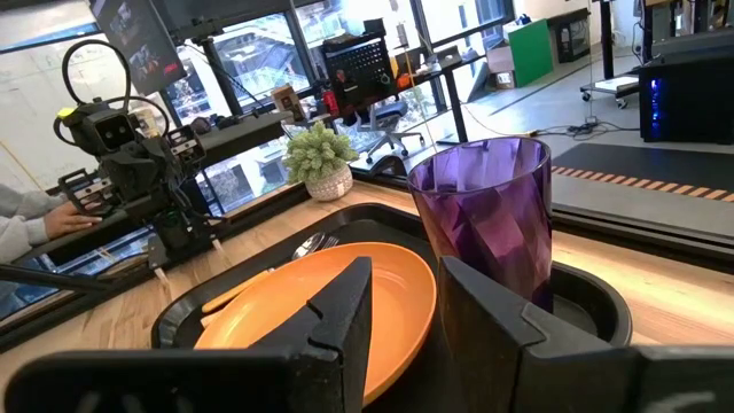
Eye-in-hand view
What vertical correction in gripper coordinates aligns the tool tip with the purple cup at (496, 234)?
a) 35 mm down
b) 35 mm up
a)
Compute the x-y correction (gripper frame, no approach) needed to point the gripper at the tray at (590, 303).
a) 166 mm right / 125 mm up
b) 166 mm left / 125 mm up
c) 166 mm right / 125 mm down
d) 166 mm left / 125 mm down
c)
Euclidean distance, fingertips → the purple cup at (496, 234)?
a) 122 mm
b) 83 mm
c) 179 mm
a)
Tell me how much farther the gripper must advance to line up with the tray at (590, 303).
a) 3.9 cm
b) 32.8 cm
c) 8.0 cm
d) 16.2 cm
d)
